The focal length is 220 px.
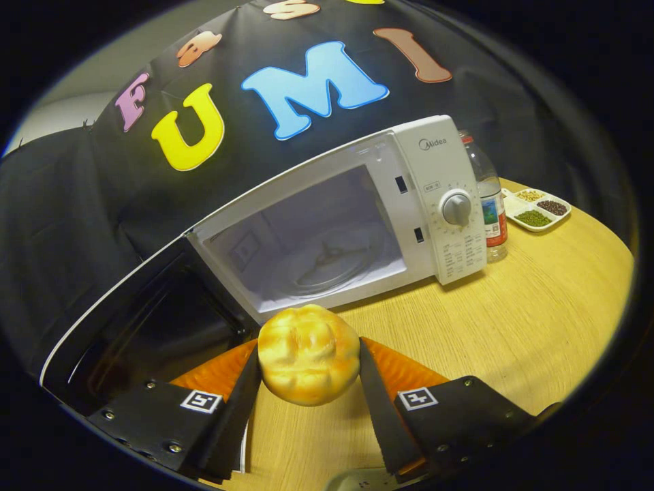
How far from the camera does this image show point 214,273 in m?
0.290

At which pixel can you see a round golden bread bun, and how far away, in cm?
(308, 354), 10.8 cm

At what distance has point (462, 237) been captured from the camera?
0.237 metres

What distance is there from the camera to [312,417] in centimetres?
17.4

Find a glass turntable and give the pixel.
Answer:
(328, 269)

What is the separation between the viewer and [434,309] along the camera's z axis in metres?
0.248

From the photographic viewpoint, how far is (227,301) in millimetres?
309

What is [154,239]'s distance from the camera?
2.336 feet

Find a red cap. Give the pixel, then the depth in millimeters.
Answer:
(466, 139), 207 millimeters

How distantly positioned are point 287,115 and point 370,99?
0.229 meters

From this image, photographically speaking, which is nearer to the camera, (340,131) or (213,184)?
(340,131)

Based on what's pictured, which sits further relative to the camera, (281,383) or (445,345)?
(445,345)

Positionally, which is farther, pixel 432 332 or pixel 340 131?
pixel 340 131

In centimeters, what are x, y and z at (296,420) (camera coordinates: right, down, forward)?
(-3.0, 22.6, 17.4)

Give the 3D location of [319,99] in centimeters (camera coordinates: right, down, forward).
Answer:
(-1.2, -44.9, 47.8)

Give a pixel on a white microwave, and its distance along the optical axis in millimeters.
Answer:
(441,197), 213 millimeters

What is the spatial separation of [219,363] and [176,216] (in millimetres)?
778

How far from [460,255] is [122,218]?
115.2cm

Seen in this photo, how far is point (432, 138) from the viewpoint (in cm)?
18.0

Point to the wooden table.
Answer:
(522, 327)

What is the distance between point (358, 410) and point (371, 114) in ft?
2.206

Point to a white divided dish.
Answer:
(538,207)

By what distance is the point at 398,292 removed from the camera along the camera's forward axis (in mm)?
302
